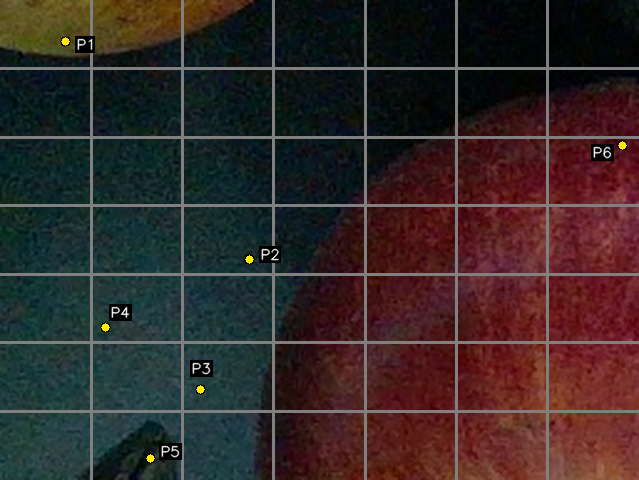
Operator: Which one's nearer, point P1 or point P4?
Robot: point P1
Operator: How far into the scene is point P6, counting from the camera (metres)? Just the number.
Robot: 0.083
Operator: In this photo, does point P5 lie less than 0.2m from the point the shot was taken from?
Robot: yes
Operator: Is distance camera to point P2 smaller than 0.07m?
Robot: no
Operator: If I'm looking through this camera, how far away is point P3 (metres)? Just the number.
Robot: 0.158
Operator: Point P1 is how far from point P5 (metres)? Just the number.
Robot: 0.043
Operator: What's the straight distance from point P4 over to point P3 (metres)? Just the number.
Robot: 0.017
